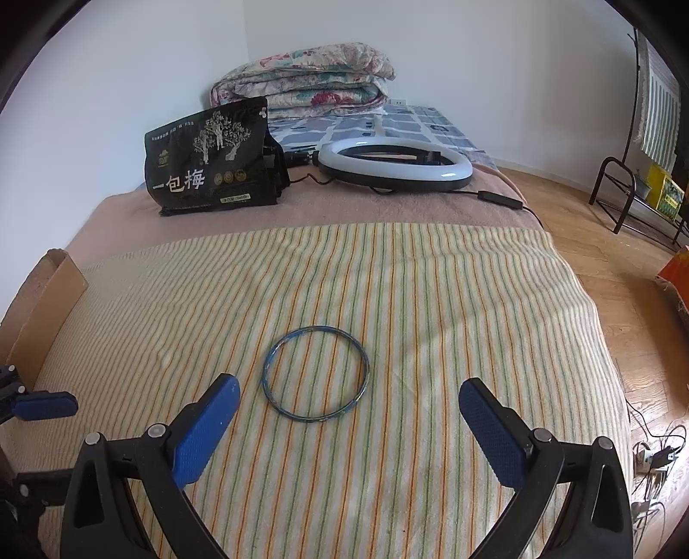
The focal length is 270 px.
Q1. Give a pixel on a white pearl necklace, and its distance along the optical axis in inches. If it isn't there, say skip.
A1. skip

Q2. How far into the scene is the spot at pixel [499, 372], counting from the camera? A rough figure will do.
A2. I'd estimate 6 in.

Q3. Where in the image do you see a striped blanket, and how far from the camera (in inches)? If it isn't there, say skip.
A3. [431, 301], 8 in

Q4. Estimate depth: the spot at pixel [227, 250]. A rough figure will do.
A4. Approximately 10 in.

